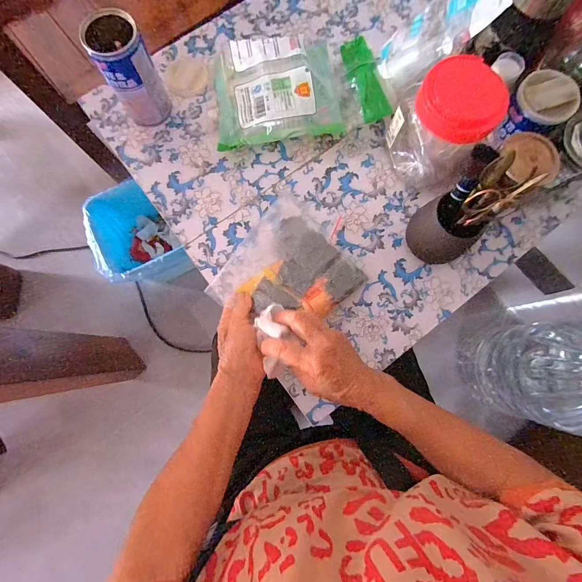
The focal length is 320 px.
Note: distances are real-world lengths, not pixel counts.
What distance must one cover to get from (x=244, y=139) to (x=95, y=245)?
53.4 cm

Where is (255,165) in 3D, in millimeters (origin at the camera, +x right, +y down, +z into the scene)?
(-53, -186, 480)

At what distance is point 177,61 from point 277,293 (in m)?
0.415

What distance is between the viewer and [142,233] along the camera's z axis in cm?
91.2

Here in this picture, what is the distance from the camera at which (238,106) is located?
1.486ft

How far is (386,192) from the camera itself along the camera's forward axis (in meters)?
0.473

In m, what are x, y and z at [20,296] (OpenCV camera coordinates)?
(-0.823, 0.015, 0.985)

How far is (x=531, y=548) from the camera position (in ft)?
0.754

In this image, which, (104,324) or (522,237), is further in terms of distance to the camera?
(104,324)

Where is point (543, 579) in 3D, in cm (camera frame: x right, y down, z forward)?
(16.2, 18.5, 20.8)

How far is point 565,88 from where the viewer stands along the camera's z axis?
0.356m

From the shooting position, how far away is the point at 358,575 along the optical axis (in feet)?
0.759

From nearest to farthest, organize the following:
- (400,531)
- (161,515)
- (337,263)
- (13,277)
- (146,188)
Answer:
1. (400,531)
2. (161,515)
3. (337,263)
4. (146,188)
5. (13,277)

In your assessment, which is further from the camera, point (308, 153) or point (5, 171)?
point (5, 171)

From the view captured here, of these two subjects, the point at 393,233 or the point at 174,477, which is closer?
the point at 174,477

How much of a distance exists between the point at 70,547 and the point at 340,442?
1.119m

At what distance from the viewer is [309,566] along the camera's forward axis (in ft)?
0.765

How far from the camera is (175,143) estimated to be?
48.5 centimetres

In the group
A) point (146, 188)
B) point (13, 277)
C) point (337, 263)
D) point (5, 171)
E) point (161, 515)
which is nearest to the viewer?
point (161, 515)

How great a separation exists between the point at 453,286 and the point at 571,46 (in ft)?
0.987

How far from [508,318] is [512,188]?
79.4 centimetres

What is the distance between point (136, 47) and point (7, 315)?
0.919 metres

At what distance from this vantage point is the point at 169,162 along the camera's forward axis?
479 millimetres
